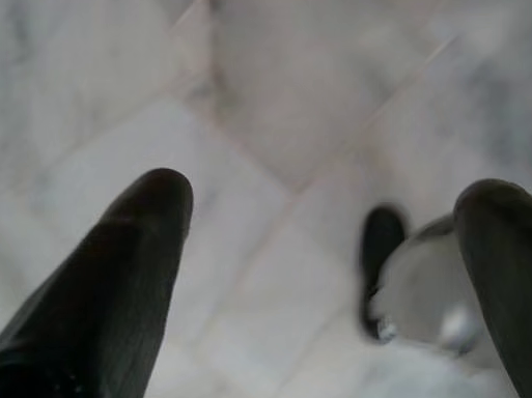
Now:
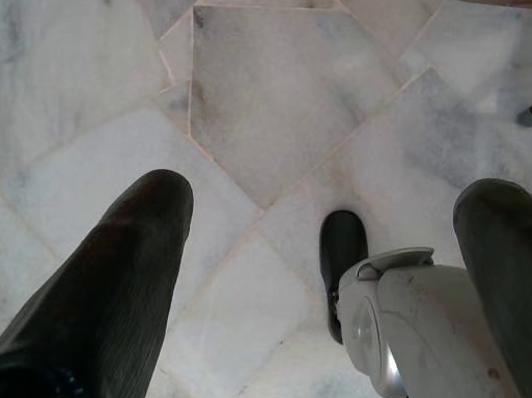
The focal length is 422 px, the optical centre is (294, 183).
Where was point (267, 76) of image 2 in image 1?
[288, 56]
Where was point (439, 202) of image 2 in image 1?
[475, 173]
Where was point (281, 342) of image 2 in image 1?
[324, 328]
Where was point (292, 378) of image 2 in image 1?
[338, 364]
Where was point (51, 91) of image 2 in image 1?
[65, 89]
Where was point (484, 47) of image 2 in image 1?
[511, 9]
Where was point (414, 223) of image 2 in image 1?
[451, 196]
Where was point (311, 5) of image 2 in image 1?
out of view
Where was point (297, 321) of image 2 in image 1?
[338, 306]
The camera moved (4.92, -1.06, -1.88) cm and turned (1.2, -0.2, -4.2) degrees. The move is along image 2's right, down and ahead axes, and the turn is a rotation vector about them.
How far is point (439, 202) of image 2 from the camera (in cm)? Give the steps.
In image 1: (475, 173)
Lens distortion: small
Corrected for the turn = (475, 173) rotated by (-1.2, 0.2, 4.2) degrees = (477, 195)
Shift in x = 477 - 439 = 38 px
Pixels from centre = 477 - 294 = 183 px
Depth = (focal length * move right - pixels from centre * move ahead) / shift = (422 * 4.92 - 183 * (-1.88)) / 38 = (2076.24 - (-344.04)) / 38 = 2420.28 / 38 = 63.7 cm
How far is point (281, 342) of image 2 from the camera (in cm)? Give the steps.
In image 1: (324, 328)
Lens distortion: small
Corrected for the turn = (324, 328) rotated by (-1.2, 0.2, 4.2) degrees = (315, 340)
Shift in x = 315 - 281 = 34 px
Pixels from centre = 315 - 294 = 21 px
Depth = (focal length * move right - pixels from centre * move ahead) / shift = (422 * 4.92 - 21 * (-1.88)) / 34 = (2076.24 - (-39.48)) / 34 = 2115.72 / 34 = 62.2 cm
